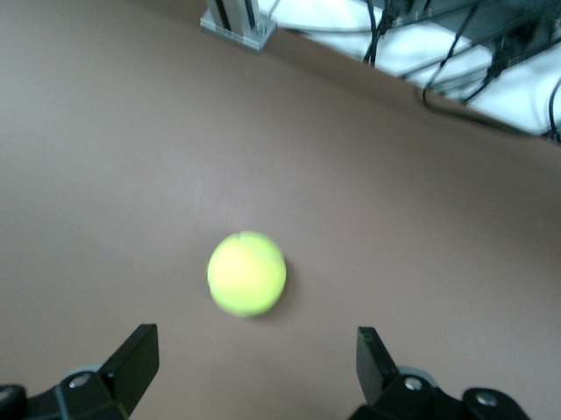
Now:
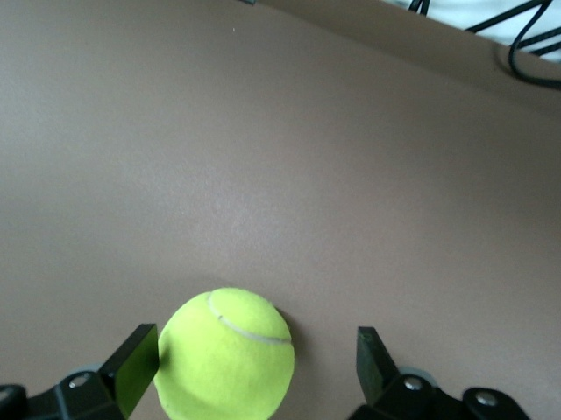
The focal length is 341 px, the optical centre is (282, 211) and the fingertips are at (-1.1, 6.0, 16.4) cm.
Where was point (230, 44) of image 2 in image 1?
[241, 82]
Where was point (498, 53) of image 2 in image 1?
[418, 94]
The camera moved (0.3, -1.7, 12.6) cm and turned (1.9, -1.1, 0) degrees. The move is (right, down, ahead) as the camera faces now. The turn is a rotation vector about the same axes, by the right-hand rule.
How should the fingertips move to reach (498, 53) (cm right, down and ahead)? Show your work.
Same point in image 1: (418, 94)
Lens distortion: small
With the camera's turn undone = (418, 94) rotated by (-1.9, 1.1, 0) degrees = (424, 106)
Shift in x = 424 - 498 = -74 px
Pixels from centre = 424 - 282 = 142 px
Depth = (focal length * move right - pixels from centre * move ahead) / shift = (341 * 0.3 - 142 * 12.6) / (-74) = (102.3 - 1789.2) / (-74) = -1686.9 / (-74) = 22.8 cm
Right of the camera ~ 14.6 cm
Down from the camera ~ -10.7 cm
Offset = (right, down, depth) - fingertips = (14.6, -10.7, 22.8) - (-1.1, 6.0, 16.4) = (15.7, -16.7, 6.4) cm
Would closing now pinch that exact spot? no
